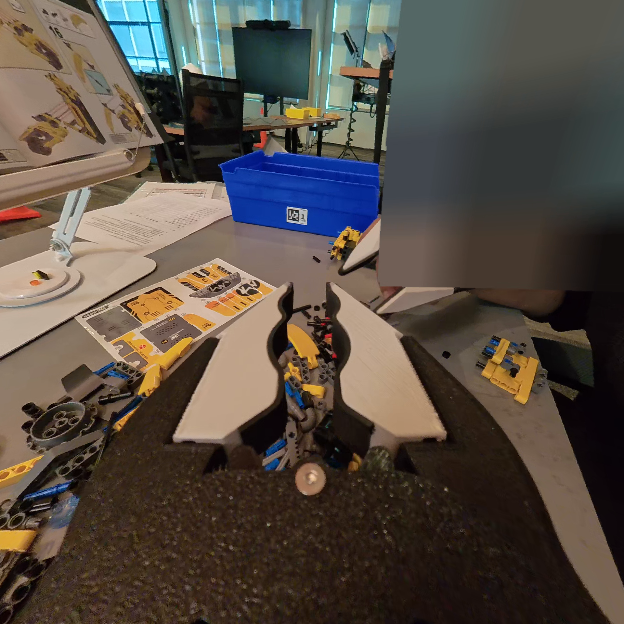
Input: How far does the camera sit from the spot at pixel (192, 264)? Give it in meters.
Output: Roughly 0.396 m from the viewpoint.
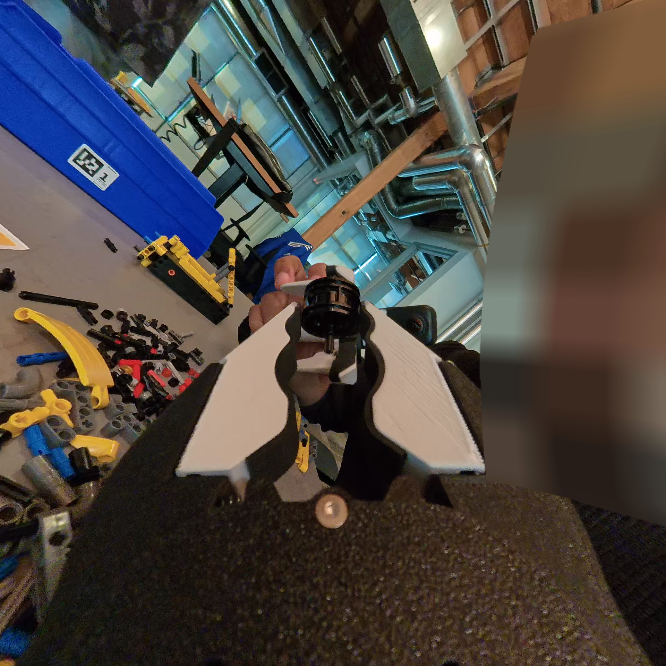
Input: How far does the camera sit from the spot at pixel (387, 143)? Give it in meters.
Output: Roughly 3.741 m from the viewpoint.
